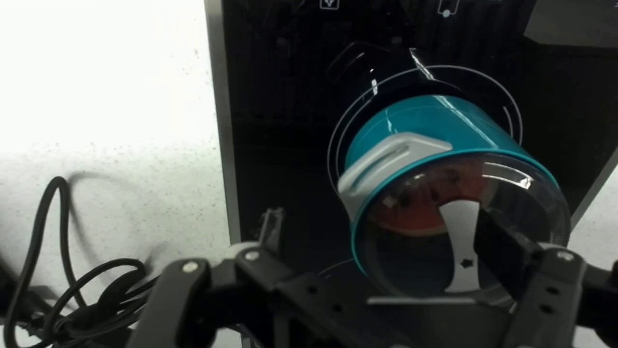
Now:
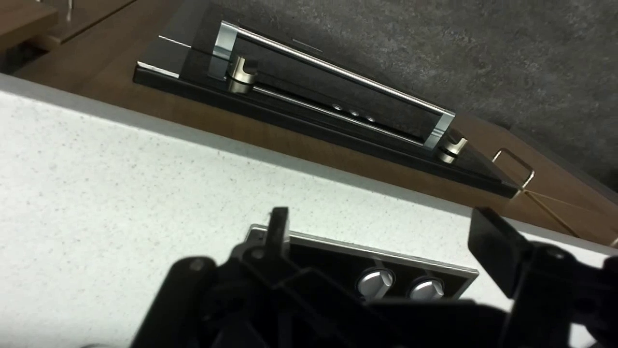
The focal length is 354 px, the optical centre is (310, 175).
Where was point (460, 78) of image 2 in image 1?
out of view
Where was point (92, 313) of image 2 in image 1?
[43, 111]
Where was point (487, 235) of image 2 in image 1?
on the gripper
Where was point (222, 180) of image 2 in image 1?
out of view
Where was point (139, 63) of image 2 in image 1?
out of view
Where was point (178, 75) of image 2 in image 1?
out of view
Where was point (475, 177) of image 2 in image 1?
out of view
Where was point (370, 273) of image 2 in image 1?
out of view
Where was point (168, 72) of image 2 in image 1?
out of view
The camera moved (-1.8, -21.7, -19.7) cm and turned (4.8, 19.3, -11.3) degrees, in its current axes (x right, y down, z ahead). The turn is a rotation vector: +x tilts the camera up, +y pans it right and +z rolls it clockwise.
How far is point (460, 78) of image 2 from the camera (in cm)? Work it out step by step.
Match in image 1: out of view, so can't triangulate
Estimated depth ≈ 127.4 cm
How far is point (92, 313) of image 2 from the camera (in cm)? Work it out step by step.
Match in image 1: (43, 111)
Lens distortion: small
Corrected for the turn = (43, 111) rotated by (-4.8, -19.3, 11.3) degrees = (-182, 36)
Disparity in y = 36 − 313 = -277 px
Pixels from centre = 36 − 175 = -139 px
Depth = (focal length × move down − pixels from centre × move ahead) ÷ disparity = (354 × (-21.7) − (-139) × (-19.7)) ÷ (-277) = (-7681.8 − 2738.3) ÷ (-277) = -10420.1 ÷ (-277) = 37.6 cm
